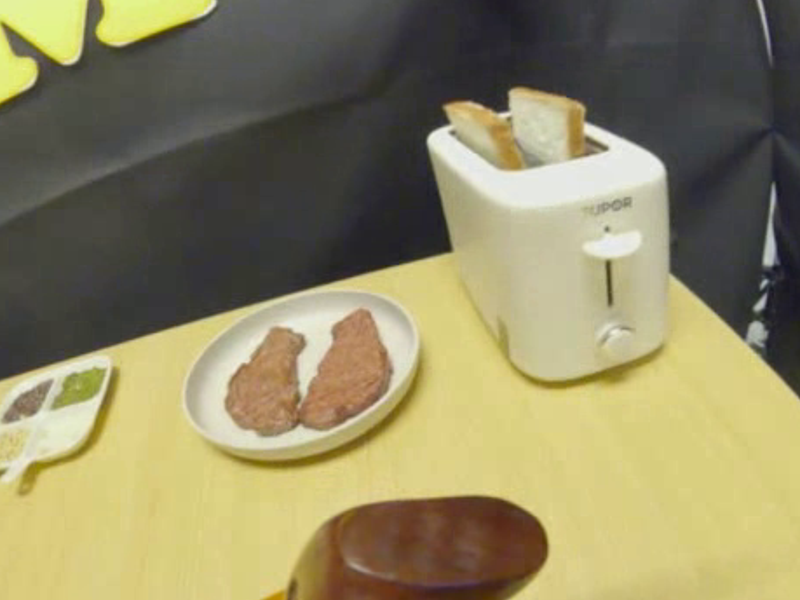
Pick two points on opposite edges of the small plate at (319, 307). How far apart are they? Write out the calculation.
Real span: about 21.0 cm
Edge pixels: (188, 416), (417, 335)
Apparent span = sqrt((417 - 188)^2 + (416 - 335)^2) = 243 px
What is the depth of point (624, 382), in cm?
37.2
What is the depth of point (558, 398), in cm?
38.4
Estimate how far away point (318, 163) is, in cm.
64.5
